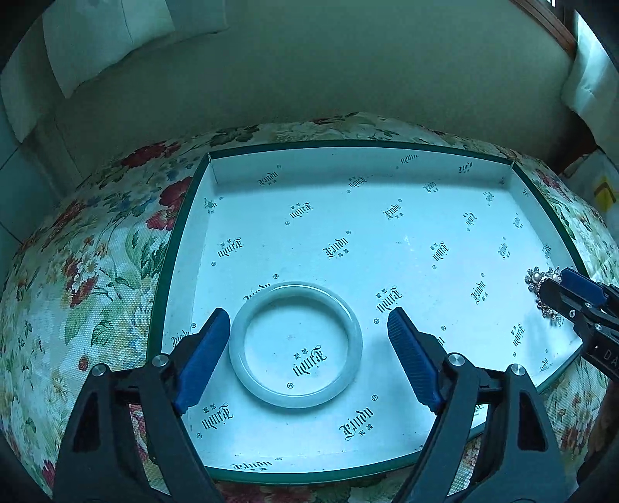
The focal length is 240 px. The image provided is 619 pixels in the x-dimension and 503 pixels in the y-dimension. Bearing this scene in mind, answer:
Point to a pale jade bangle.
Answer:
(296, 344)

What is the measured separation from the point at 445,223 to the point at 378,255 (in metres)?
0.073

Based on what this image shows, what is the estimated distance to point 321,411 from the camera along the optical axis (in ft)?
0.325

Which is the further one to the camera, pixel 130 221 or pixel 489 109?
pixel 489 109

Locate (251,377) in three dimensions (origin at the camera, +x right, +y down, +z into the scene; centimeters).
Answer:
(-2.8, 6.3, 10.2)

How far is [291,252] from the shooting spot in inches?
6.15

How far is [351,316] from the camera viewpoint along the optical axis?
0.401 feet

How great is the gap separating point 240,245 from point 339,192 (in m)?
0.090

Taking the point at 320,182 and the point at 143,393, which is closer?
the point at 143,393

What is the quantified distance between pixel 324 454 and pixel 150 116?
47.8 centimetres

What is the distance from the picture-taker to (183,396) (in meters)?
0.061

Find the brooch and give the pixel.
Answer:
(541, 280)

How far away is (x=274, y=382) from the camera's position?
10.8cm

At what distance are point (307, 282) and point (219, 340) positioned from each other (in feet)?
0.191

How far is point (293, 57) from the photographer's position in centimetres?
27.2

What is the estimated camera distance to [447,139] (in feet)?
0.950

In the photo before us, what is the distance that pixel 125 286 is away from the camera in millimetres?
140

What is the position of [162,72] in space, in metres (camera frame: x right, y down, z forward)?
(-0.232, -0.279, 0.243)

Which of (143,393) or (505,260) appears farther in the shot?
(505,260)
